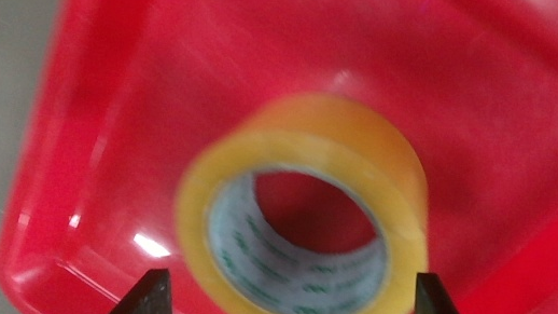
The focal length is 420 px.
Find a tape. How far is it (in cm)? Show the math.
Position in the image: (311, 300)
Edges: (177, 221), (426, 221)
Apparent size = 426 - 177 = 249 px
Actual size ≈ 10.8 cm
Distance = focal length × actual size / apparent size = 420 × 10.8 / 249 = 18.2 cm
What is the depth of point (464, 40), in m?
0.175
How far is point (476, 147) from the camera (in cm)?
19.1
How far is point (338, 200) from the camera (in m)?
0.220
